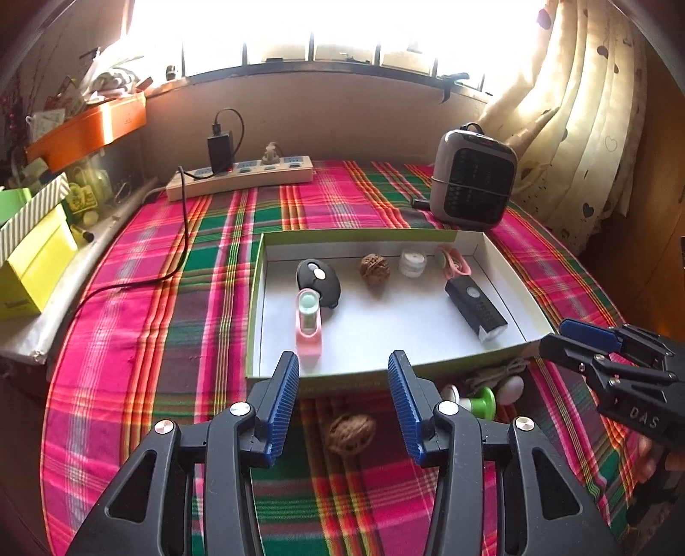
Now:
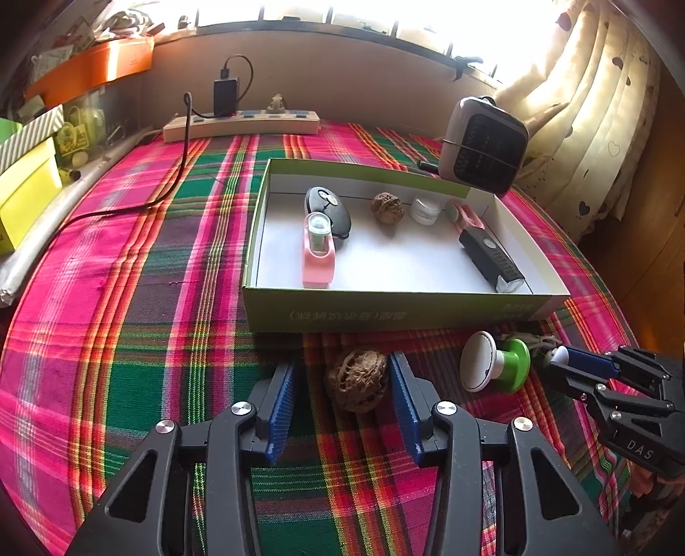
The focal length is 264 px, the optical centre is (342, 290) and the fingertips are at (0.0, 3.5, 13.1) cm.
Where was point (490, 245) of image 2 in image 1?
[474, 294]
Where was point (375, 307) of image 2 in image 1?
[356, 379]
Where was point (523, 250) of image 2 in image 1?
[511, 288]
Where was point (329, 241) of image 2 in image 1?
[317, 319]
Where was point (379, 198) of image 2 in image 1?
[365, 261]
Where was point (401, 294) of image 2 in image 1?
[377, 370]
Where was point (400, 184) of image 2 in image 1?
[387, 240]
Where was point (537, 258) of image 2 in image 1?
[524, 297]
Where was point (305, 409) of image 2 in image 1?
[302, 458]
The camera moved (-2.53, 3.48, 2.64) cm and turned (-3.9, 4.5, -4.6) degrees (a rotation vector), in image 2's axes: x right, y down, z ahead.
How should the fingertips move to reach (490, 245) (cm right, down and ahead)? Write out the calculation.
In image 1: (474, 294)
Lens distortion: too large to triangulate
Depth: about 19.4 cm
Right of the camera: about 12.4 cm
Down from the camera: about -3.8 cm
Offset = (right, down, depth) - fingertips = (12.4, -3.8, 19.4) - (0.0, 3.5, 13.1) = (12.4, -7.3, 6.3) cm
Is that point where the fingertips would close? no
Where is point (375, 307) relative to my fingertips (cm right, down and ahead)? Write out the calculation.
In image 1: (356, 379)
Lens distortion: too large to triangulate
Depth: about 12.5 cm
Right of the camera = (x - centre x) * depth / focal length = (375 - 342) * 12.5 / 264 = 1.6 cm
Down from the camera = (y - centre y) * depth / focal length = (307 - 290) * 12.5 / 264 = 0.8 cm
Offset = (right, down, depth) - fingertips = (1.6, 0.8, 12.5) - (0.0, 3.5, 13.1) = (1.6, -2.7, -0.6) cm
Is that point where the fingertips would close? no
